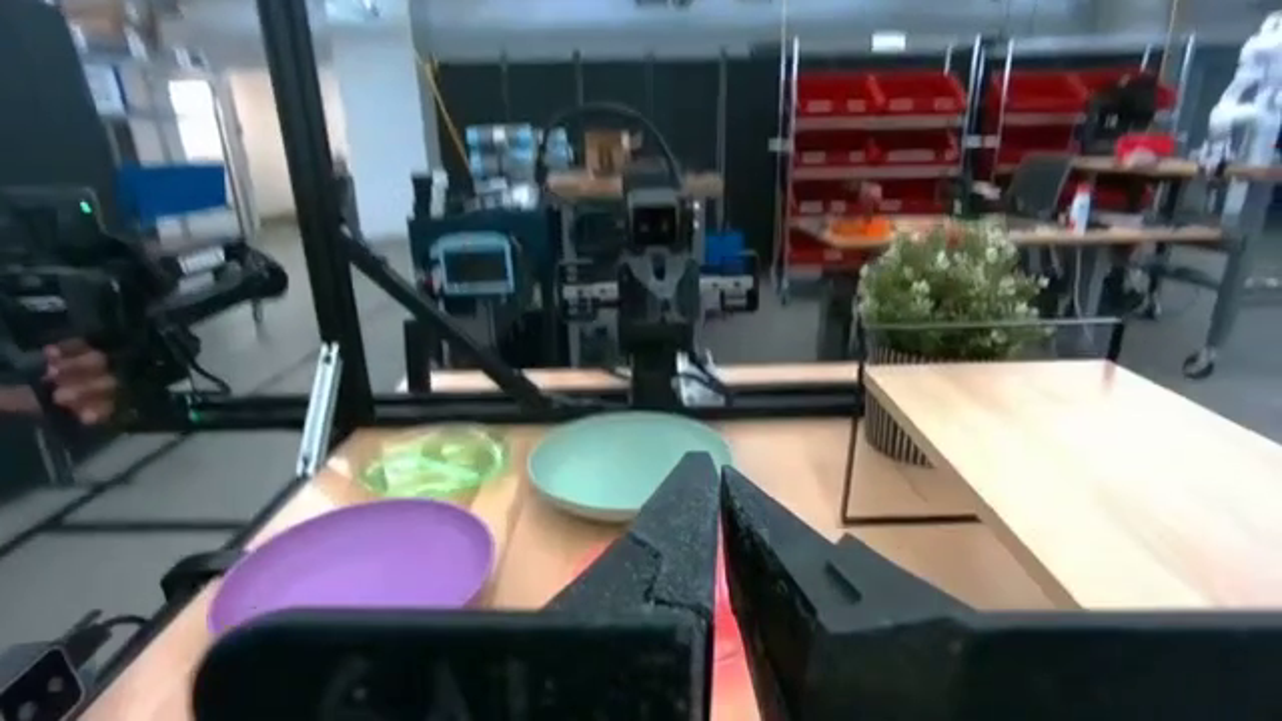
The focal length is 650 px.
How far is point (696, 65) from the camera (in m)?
4.338
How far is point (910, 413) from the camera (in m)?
0.419
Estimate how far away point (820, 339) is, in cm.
317.9
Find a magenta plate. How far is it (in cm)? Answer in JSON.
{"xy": [389, 553], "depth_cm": 52.1}
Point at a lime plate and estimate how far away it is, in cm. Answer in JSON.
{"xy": [437, 463], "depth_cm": 67.0}
